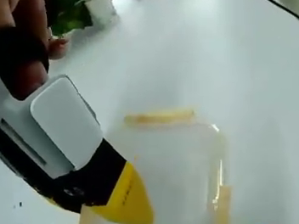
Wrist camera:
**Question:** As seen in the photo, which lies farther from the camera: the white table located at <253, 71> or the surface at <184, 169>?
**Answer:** the white table located at <253, 71>

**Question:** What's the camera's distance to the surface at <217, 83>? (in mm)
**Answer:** 238 millimeters

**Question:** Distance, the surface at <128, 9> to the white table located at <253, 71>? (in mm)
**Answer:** 504 millimeters

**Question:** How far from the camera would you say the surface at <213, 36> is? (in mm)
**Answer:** 303 millimeters

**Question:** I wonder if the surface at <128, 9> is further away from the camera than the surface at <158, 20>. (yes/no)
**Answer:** yes

